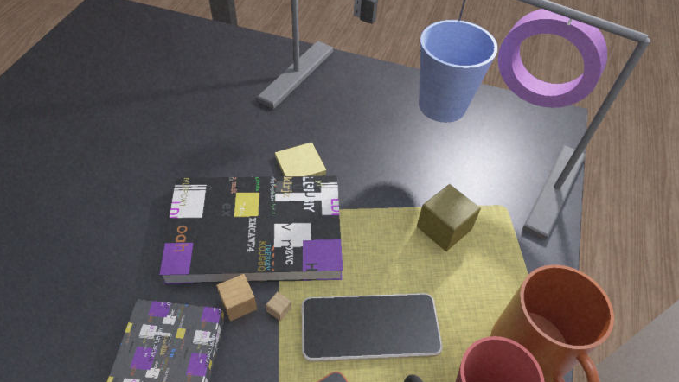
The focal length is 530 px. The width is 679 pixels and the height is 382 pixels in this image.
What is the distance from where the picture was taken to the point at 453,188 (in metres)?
0.622

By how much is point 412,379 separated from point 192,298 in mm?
263

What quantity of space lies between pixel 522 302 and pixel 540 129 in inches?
14.27

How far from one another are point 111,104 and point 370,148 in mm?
378

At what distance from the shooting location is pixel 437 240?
62.4 cm

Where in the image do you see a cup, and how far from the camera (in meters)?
(499,379), 0.500 meters

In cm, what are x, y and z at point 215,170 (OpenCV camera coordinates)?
(-16.2, -2.7, 68.7)

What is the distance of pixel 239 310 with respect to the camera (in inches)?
21.70

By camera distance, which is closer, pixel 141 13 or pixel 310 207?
pixel 310 207

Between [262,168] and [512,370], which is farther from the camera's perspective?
[262,168]

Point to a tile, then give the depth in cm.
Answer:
(300, 162), 68.9 cm

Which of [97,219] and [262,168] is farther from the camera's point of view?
[262,168]

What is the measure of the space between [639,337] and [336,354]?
3.162ft

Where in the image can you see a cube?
[237,296]

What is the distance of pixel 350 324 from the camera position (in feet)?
1.818

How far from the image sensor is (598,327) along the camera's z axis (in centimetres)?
49.1

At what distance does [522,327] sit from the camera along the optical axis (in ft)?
1.565

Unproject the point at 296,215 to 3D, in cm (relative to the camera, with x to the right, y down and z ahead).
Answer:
(-5.1, 2.9, 62.1)

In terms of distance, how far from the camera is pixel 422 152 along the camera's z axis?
28.40 inches

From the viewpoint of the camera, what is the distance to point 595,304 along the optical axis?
49.7cm

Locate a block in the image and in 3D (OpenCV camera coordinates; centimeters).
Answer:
(447,217), at (12.3, 3.0, 59.6)
